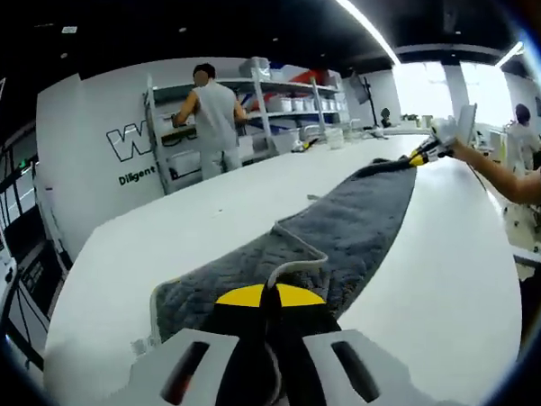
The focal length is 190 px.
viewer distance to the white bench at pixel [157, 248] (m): 0.337
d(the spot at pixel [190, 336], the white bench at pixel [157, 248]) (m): 0.342
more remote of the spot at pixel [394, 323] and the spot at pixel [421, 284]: spot at pixel [421, 284]
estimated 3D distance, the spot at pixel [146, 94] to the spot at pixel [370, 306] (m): 2.921
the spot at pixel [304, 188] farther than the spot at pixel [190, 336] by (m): 0.437
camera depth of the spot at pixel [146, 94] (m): 1.862
